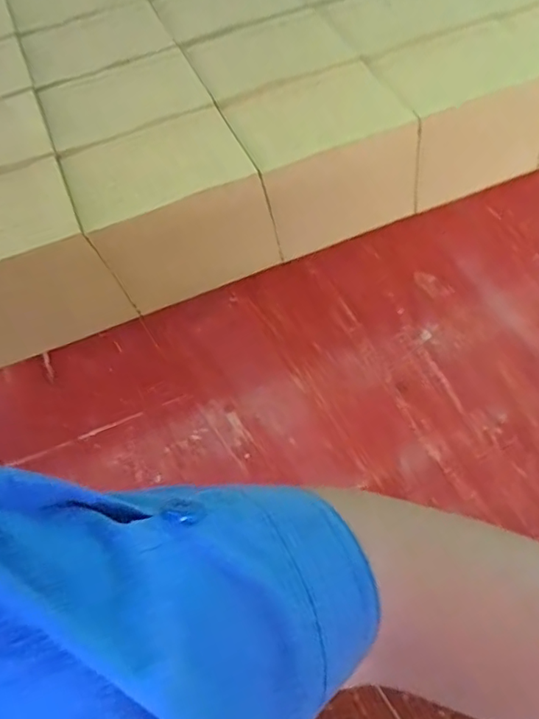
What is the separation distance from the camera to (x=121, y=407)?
19.91 inches

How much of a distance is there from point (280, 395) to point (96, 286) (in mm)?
195

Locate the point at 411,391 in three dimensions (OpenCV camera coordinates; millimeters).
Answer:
(127, 29, 498)

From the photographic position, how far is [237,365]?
0.526 m

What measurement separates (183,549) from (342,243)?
472 mm

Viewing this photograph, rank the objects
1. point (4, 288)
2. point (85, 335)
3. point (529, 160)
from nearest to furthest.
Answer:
point (4, 288)
point (85, 335)
point (529, 160)

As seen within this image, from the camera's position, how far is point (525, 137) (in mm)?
597

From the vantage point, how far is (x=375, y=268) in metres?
0.585

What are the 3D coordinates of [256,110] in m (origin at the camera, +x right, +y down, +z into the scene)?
(-0.013, -0.259, 0.577)

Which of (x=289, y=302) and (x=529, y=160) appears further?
(x=529, y=160)

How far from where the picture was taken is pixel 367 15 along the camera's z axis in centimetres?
65.7

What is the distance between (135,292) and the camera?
21.31 inches

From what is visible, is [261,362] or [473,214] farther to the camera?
[473,214]

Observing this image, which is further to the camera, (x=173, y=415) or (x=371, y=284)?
(x=371, y=284)

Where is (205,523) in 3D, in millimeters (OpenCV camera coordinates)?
(-22, 57, 192)

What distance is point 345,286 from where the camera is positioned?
57.2 cm

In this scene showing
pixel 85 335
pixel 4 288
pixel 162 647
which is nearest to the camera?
pixel 162 647

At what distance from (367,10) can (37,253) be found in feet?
1.593

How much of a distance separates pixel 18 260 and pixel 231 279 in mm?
208

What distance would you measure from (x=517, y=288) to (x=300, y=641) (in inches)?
18.39

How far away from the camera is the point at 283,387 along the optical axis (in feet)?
1.685

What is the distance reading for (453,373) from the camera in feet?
1.653

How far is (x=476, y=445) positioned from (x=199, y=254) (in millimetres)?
304
